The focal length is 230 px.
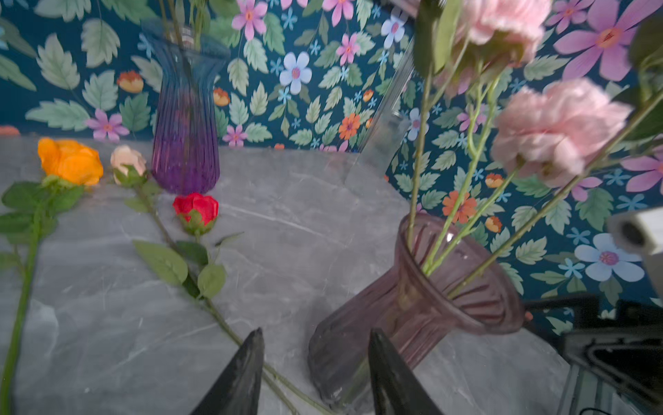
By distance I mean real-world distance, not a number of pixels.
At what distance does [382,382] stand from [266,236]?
13.71 inches

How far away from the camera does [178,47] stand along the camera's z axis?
27.1cm

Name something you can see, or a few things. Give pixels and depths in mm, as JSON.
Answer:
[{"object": "cream bud", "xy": [127, 162], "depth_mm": 363}]

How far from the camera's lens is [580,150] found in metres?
0.157

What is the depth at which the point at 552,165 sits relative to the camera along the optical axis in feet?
0.558

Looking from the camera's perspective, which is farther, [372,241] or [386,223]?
[386,223]

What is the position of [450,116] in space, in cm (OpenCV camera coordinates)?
(37.0, -24.5, 64.4)

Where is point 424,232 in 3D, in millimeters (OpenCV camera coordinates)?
(94, 19, 204)

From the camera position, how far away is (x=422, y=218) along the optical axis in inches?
8.01

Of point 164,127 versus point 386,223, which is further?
point 386,223

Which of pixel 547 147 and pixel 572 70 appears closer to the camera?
pixel 547 147

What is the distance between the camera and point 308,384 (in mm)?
274

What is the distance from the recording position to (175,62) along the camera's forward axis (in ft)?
0.931

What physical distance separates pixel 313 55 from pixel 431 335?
60.1 cm

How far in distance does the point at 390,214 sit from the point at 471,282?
426 mm

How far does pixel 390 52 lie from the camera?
67.2cm

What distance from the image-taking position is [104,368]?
0.222 metres

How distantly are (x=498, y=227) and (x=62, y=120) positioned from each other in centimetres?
94.8
